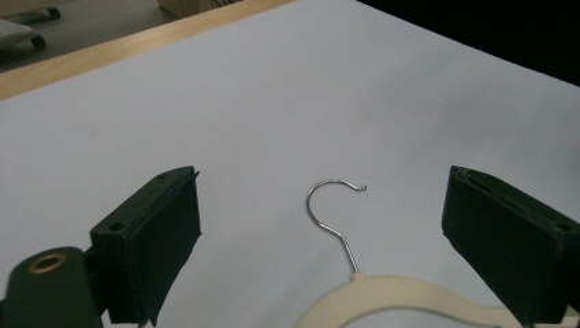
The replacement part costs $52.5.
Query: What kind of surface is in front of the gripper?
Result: A white tabletop with a wooden edge
Query: What is the depth value of point column 45, row 40, in centimetres?
Result: 147.7 cm.
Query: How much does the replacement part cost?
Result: $52.5
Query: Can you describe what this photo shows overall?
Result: A cream-coloured hanger with a silver metal hook lies on a white surface, partly cut off at the bottom of the view. Two dark gripper fingers reach in from the left and right. A wooden edge and part of the floor can be seen at the upper left.
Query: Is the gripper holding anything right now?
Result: No, its fingers are open and not holding anything.
Query: Can you tell how much farther the camera is from point column 541, row 75 than from the hook at pixel column 308, row 204, in centimetres?
Result: 14.1 cm.
